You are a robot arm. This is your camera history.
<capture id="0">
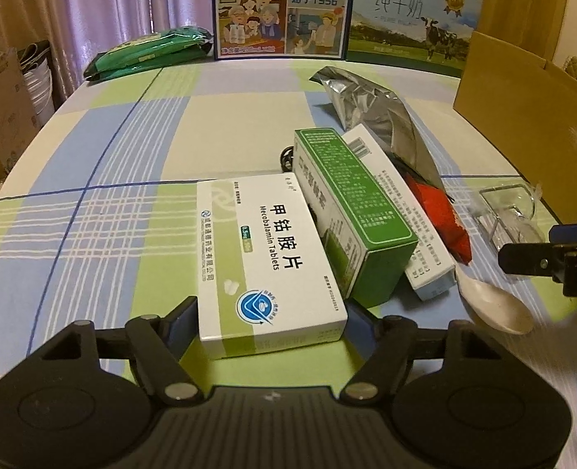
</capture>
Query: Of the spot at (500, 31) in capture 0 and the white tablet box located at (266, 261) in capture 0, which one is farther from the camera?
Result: The spot at (500, 31) in capture 0
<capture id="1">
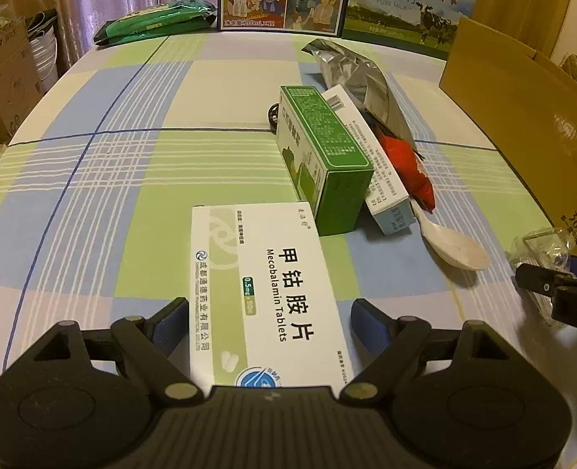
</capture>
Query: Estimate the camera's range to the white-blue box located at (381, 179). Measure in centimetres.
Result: Around 18.8 cm
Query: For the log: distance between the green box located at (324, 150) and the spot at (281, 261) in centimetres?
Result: Around 6.9 cm
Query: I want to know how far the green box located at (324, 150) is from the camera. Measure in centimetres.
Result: Around 17.4 cm
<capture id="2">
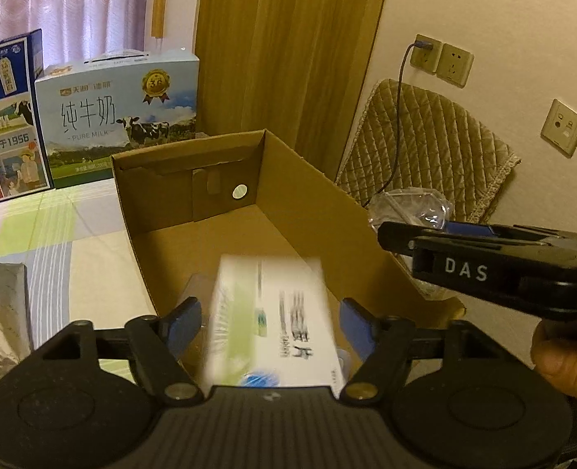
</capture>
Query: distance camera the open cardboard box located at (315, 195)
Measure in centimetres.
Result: Around 35.8 cm
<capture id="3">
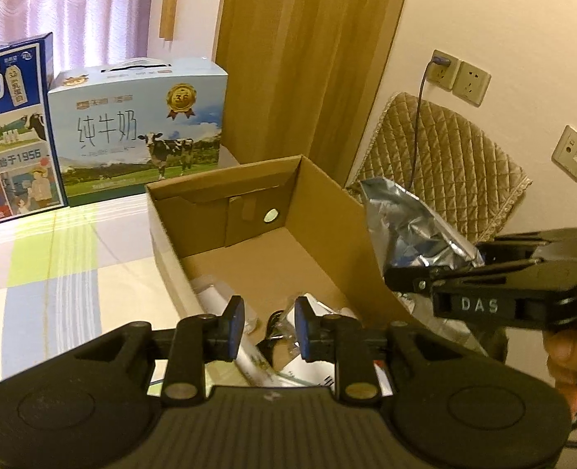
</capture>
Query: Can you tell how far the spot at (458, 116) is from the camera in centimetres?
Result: Around 60.0 cm
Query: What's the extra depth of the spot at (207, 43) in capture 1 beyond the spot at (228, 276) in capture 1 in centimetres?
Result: Around 26.0 cm
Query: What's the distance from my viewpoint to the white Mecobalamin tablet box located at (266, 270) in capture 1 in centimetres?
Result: Around 15.4 cm
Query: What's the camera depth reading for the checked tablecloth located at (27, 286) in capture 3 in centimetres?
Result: Around 29.6 cm
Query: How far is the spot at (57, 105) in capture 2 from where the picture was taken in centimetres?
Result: Around 34.2 cm
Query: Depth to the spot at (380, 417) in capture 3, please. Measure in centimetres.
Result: Around 5.3 cm
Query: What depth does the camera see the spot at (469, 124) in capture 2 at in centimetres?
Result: Around 54.2 cm
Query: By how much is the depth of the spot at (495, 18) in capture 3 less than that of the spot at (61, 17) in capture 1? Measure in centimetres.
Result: 39.3 cm
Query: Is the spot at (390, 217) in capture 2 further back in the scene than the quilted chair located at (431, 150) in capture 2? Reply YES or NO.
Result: NO
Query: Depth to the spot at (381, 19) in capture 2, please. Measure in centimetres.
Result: Around 68.1 cm
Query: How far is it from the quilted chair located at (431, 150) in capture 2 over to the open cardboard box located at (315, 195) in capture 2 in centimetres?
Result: Around 43.1 cm
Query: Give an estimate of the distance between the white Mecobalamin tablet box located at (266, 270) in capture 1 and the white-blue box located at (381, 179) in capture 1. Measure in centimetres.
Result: Around 9.4 cm
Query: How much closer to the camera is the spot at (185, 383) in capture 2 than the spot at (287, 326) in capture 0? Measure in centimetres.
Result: 7.3 cm
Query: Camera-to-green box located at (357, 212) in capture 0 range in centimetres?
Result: Around 15.0 cm
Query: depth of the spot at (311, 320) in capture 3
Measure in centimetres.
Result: Around 11.0 cm
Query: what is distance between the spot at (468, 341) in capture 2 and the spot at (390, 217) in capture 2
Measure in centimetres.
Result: Around 13.1 cm
